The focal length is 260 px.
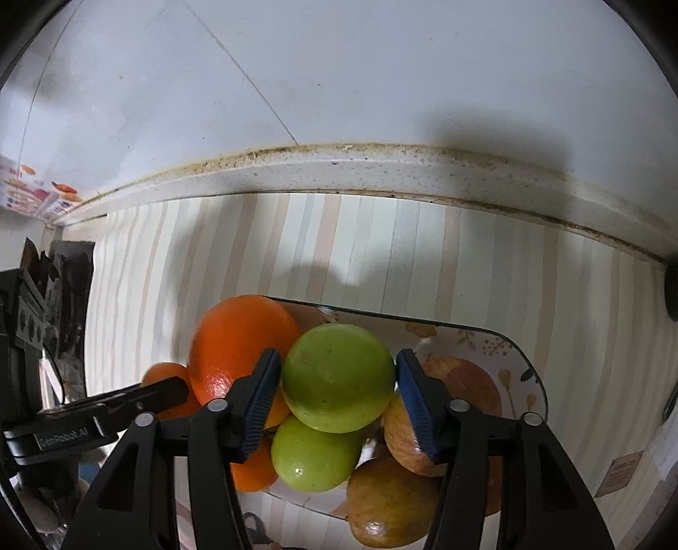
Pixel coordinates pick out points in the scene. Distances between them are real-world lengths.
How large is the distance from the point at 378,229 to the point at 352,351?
11.2 cm

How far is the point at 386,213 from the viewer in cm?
18.7

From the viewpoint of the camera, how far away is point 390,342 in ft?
0.525

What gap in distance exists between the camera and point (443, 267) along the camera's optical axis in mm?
172

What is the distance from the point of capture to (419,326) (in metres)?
0.148

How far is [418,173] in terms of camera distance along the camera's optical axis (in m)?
0.155

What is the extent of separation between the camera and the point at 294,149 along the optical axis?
167 mm

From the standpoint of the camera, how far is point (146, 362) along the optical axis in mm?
242

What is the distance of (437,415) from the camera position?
68 millimetres

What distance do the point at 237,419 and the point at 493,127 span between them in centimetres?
17.4

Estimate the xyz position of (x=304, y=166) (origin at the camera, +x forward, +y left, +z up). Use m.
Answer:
(0.173, 0.024, 0.087)

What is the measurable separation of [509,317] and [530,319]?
18mm

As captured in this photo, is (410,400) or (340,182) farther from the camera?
(340,182)

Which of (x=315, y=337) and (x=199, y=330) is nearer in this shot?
(x=315, y=337)

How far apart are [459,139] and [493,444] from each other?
0.499ft

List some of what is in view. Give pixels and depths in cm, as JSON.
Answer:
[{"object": "apple", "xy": [339, 376], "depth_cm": 9.7}, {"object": "plate", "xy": [487, 346], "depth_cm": 13.6}]

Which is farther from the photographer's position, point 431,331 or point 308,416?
point 431,331

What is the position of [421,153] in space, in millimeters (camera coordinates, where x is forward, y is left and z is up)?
(143, -52, 84)
